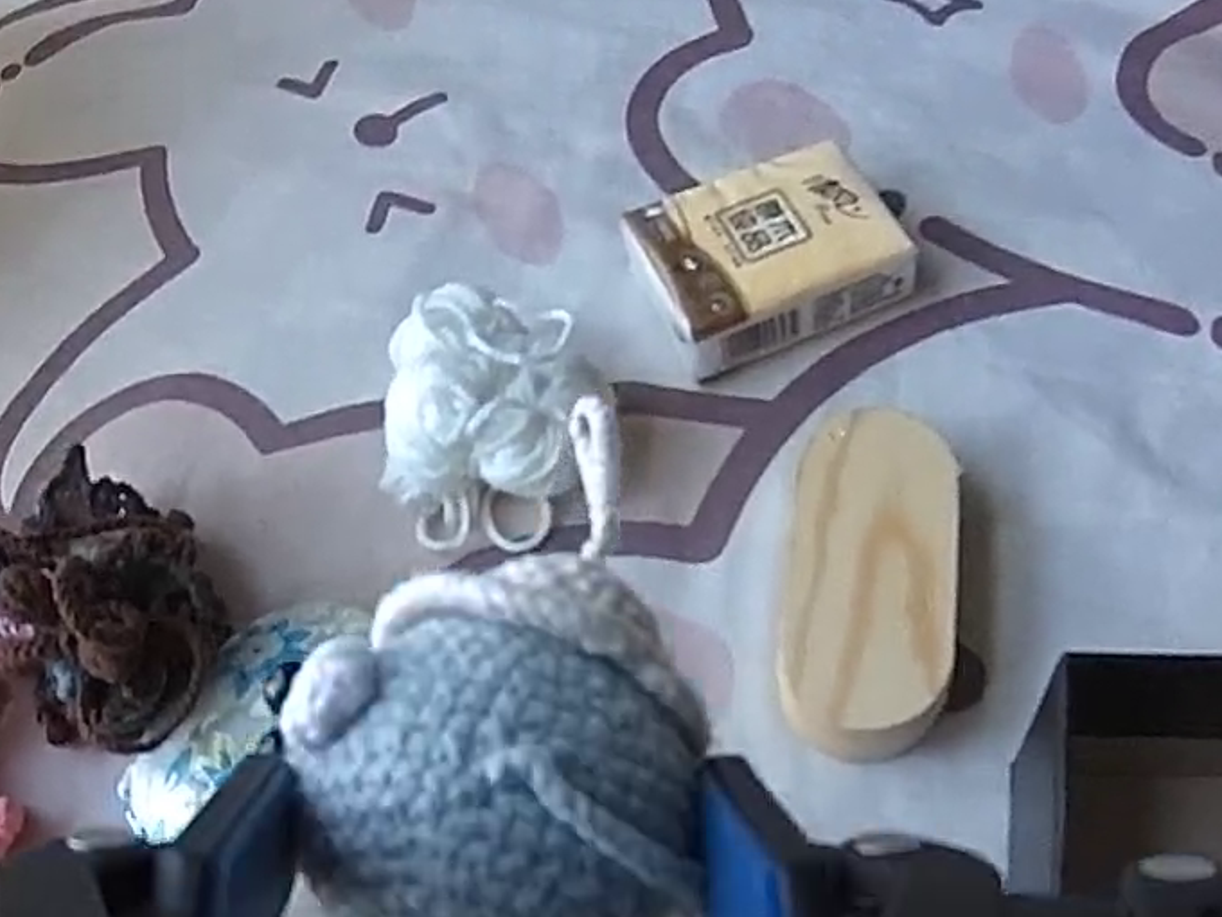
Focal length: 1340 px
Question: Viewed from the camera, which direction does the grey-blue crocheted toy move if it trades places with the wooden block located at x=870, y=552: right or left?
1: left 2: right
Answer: 2

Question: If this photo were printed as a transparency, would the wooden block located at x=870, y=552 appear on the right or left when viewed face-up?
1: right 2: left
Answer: 1

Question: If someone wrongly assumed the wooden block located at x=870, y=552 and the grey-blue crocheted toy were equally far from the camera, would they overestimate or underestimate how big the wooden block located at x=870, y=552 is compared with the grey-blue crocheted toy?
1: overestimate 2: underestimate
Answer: 2

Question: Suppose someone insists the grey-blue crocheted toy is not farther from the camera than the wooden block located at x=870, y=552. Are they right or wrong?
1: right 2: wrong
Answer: 1

